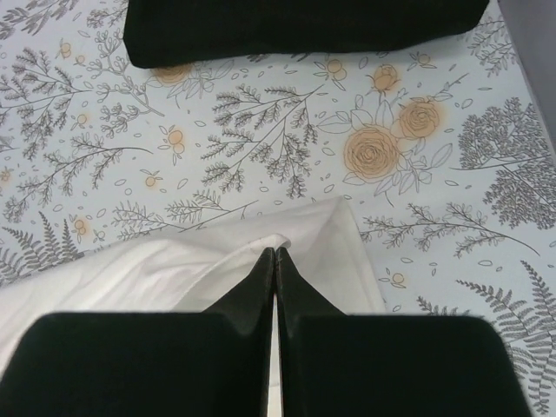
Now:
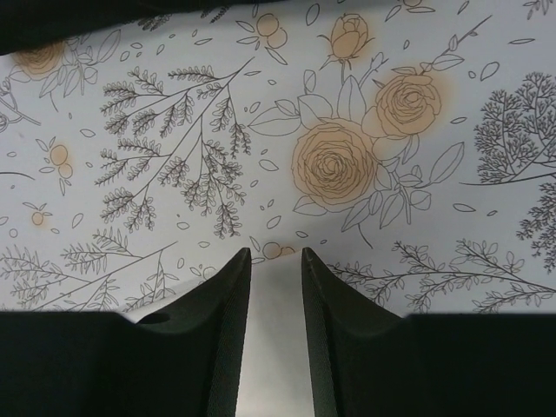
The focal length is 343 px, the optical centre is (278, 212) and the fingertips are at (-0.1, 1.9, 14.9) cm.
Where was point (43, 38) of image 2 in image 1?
[183, 60]
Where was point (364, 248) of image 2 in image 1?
[388, 207]
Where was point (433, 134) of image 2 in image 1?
[433, 137]
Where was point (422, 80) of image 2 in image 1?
[428, 106]
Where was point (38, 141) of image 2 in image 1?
[161, 127]
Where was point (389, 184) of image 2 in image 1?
[406, 167]
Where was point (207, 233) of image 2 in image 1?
[281, 194]
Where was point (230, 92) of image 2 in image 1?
[306, 104]
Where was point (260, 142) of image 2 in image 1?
[323, 137]
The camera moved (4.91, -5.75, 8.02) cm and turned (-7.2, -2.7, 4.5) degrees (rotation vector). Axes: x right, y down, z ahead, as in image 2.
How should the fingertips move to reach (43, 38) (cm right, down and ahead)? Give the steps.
Same point in image 1: (183, 60)
Lens distortion: small
Without the rotation = (183, 60) rotated by (7.2, 2.7, -4.5) degrees = (181, 16)
Disparity in x = 181 - 43 = 138 px
Pixels from centre = 181 - 278 = -97 px
Depth = (focal length * move right - pixels from centre * move ahead) / disparity = (343 * 4.91 - (-97) * 8.02) / 138 = (1684.13 - (-777.94)) / 138 = 2462.07 / 138 = 17.8 cm
Right of the camera ≈ -12.4 cm
Down from the camera ≈ -9.2 cm
From the fingertips = (right, down, depth) - fingertips = (-12.4, -9.2, 17.8) - (-0.1, 1.9, 14.9) = (-12.3, -11.1, 2.9) cm
Would closing now pinch that exact spot? no
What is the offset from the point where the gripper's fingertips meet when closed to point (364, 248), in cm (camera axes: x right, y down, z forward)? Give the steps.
Same point in image 1: (388, 207)
Lens distortion: small
Without the rotation = (388, 207) rotated by (7.2, 2.7, -4.5) degrees = (405, 154)
Disparity in y = 154 - 248 = -94 px
Pixels from centre = 154 - 212 = -58 px
Depth = (focal length * move down - pixels from centre * move ahead) / disparity = (343 * (-5.75) - (-58) * 8.02) / (-94) = (-1972.25 - (-465.16)) / (-94) = -1507.09 / (-94) = 16.0 cm
Right of the camera = (x - centre x) * depth / focal length = (364 - 278) * 16.0 / 343 = 4.0 cm
Down from the camera = (y - centre y) * depth / focal length = (248 - 212) * 16.0 / 343 = 1.7 cm
From the fingertips = (right, down, depth) - fingertips = (4.0, 1.7, 16.0) - (-0.1, 1.9, 14.9) = (4.1, -0.2, 1.1) cm
Would closing now pinch that exact spot? maybe
